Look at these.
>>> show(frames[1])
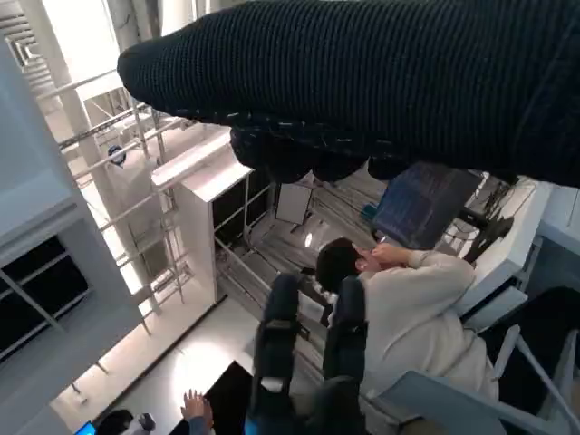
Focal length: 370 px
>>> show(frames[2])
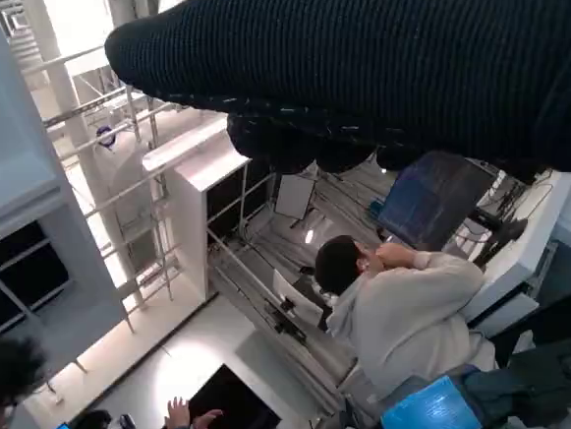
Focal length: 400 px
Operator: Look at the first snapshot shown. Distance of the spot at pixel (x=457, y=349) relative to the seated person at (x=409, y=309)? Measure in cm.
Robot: Approximately 18.5 centimetres.
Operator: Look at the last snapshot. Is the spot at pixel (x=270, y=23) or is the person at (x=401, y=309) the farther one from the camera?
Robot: The person at (x=401, y=309) sits farther back.
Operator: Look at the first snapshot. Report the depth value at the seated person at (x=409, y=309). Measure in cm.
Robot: It's 98.2 centimetres away.
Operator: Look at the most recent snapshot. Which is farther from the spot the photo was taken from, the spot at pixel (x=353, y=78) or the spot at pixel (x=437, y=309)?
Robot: The spot at pixel (x=437, y=309) is the farther one.
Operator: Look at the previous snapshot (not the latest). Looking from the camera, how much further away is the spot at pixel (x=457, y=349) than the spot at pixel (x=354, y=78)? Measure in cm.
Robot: The spot at pixel (x=457, y=349) is farther by 94.0 centimetres.
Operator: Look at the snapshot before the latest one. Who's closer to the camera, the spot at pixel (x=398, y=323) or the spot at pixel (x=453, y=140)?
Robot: The spot at pixel (x=453, y=140).
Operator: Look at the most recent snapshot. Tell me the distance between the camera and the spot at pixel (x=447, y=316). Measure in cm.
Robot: 99.0 centimetres.
